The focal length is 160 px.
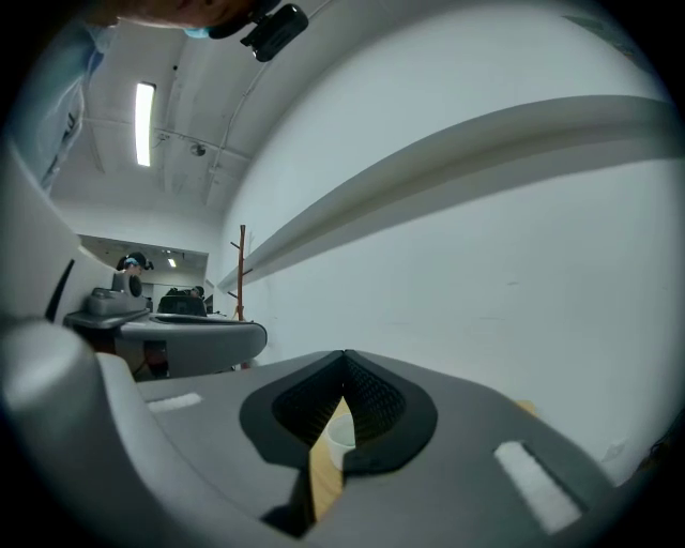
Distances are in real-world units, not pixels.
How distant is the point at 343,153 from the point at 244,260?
1.176m

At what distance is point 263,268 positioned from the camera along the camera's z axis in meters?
1.310

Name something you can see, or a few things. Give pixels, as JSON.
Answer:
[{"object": "cup", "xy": [340, 434]}]

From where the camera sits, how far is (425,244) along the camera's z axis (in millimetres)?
483

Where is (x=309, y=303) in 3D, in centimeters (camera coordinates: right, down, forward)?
(-18.0, 16.5, 84.1)

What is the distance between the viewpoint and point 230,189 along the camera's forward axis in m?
2.438

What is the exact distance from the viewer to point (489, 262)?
354 millimetres

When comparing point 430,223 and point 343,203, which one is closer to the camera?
point 430,223

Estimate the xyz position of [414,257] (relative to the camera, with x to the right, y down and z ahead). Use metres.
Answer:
(0.233, -0.049, 0.504)

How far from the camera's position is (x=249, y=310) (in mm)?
1499

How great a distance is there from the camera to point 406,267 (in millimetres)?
521

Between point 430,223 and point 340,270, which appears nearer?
point 430,223

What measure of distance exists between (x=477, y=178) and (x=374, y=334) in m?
0.638

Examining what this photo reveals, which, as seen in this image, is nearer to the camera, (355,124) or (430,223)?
(430,223)

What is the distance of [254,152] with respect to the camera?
5.805 feet

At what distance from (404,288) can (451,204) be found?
12.25 inches

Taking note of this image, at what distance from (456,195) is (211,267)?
3759mm

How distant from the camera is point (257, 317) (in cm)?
134.6
